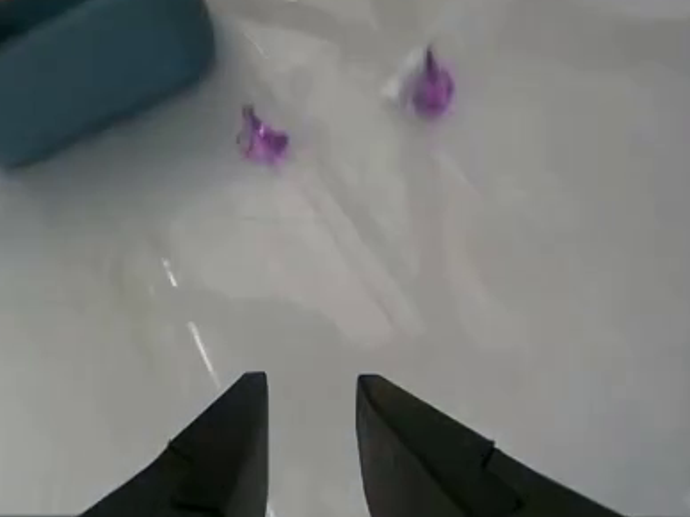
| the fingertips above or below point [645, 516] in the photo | above |
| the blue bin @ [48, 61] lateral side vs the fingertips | left |
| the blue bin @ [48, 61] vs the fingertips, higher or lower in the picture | higher |
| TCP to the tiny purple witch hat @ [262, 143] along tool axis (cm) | 15.8 |
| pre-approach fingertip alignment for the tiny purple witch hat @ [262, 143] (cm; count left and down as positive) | (1.0, -3.4) |
